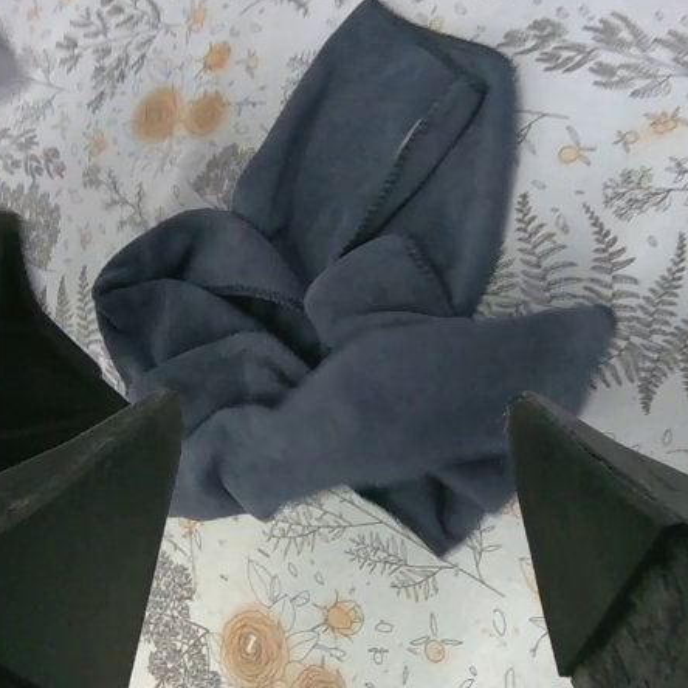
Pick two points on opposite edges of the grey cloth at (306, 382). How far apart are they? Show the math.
Real size ~ 23.4 cm
Edge pixels: (179, 513), (512, 172)
Size in pixels = sqrt((512 - 179)**2 + (513 - 172)**2) = 477 px
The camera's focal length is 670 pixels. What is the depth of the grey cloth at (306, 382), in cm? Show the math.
Depth = focal length * real size / size in pixels = 670 * 23.4 / 477 = 32.9 cm
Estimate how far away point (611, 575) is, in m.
0.091
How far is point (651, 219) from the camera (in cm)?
29.4
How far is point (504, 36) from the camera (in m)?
0.340
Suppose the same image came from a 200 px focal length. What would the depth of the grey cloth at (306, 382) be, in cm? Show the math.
Depth = focal length * real size / size in pixels = 200 * 23.4 / 477 = 9.8 cm
